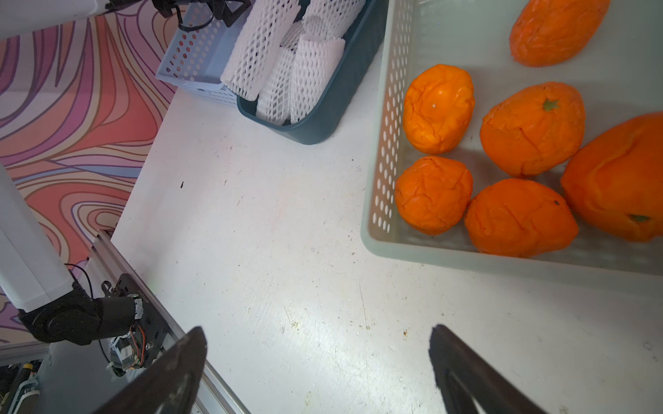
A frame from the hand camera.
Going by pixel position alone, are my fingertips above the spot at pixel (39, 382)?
Yes.
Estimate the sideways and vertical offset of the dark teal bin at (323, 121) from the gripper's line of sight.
2mm to the right and 46mm up, then it's aligned.
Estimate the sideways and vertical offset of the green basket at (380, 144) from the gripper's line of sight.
53mm to the right and 42mm up, then it's aligned.
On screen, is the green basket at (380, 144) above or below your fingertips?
The green basket at (380, 144) appears above the fingertips in the photo.
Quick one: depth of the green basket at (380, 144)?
I'd estimate 209mm.
